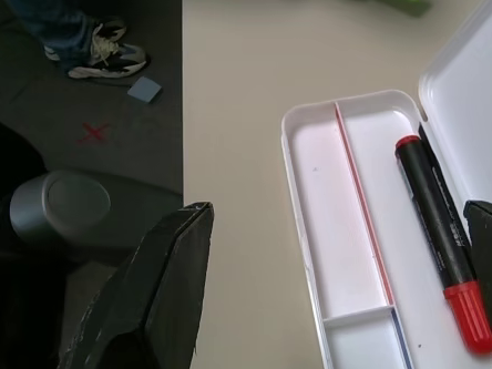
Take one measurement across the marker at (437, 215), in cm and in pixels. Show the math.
Real size ≈ 12.2 cm
Edges: (410, 135), (485, 354)
Size in the image = √((485 − 410)² + (354 − 135)²) = 231 px
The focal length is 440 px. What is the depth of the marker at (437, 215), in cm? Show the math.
Distance from the camera = focal length × real size / size in the image = 440 × 12.2 / 231 = 23.2 cm
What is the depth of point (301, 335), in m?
0.222
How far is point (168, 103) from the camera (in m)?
1.242
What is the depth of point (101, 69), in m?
1.270
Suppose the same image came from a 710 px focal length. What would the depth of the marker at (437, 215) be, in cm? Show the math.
Distance from the camera = focal length × real size / size in the image = 710 × 12.2 / 231 = 37.5 cm
